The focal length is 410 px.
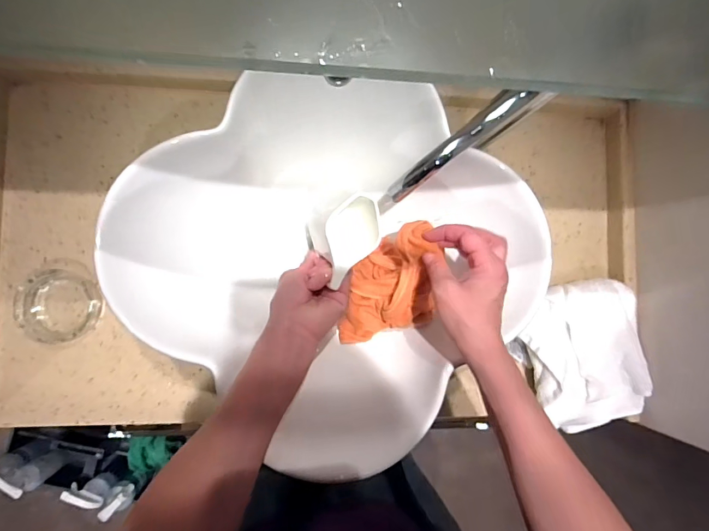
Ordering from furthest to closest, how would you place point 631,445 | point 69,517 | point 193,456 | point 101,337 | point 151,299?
1. point 631,445
2. point 69,517
3. point 101,337
4. point 151,299
5. point 193,456

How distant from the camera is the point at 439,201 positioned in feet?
1.813

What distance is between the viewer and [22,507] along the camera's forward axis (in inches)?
44.81

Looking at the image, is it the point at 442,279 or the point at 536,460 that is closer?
the point at 536,460

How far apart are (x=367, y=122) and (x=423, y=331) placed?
0.289 meters

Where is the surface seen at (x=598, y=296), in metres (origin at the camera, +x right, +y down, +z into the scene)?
(0.377, 0.048, 0.639)

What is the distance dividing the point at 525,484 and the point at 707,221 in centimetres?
49.4

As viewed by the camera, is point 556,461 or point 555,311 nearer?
point 556,461

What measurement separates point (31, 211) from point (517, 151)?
76.7cm

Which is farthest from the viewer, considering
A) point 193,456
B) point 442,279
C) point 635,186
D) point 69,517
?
point 69,517

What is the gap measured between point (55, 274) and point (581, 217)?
0.844 meters

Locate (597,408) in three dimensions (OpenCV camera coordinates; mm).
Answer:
(383, 226, 654)

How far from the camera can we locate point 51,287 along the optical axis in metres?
0.589

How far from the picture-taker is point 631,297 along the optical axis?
2.136ft

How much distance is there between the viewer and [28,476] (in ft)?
3.419

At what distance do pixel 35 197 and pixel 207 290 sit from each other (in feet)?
1.061

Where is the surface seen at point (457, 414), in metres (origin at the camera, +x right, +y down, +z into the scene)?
(0.165, 0.240, 0.664)

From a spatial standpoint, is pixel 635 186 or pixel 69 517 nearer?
pixel 635 186

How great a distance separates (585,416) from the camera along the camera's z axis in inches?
25.70

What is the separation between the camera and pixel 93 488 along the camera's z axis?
1058 mm

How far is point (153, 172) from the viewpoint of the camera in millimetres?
451

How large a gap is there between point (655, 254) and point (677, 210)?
0.071m

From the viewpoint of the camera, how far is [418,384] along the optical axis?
1.647 ft
